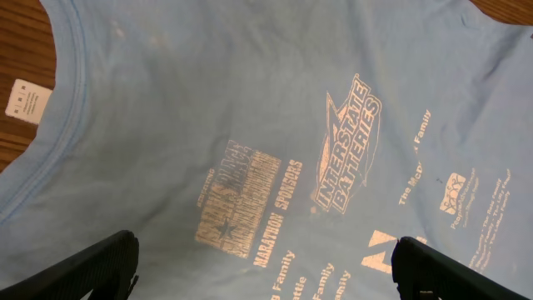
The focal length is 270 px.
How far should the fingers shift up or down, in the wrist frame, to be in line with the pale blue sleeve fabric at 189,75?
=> Shift 0.032 meters up to line up.
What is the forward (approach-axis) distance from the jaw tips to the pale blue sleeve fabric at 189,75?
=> 0.144 meters ahead.
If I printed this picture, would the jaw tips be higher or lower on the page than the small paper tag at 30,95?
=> The jaw tips are lower in the picture.
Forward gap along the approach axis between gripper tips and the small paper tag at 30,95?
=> The small paper tag at 30,95 is 0.115 meters ahead.
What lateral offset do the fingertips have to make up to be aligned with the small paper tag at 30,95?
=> That's 0.166 meters to the left.
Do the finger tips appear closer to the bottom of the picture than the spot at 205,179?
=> Yes.
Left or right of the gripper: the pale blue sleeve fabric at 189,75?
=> Looks like left.
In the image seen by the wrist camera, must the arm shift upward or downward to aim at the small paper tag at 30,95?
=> I'd say up.
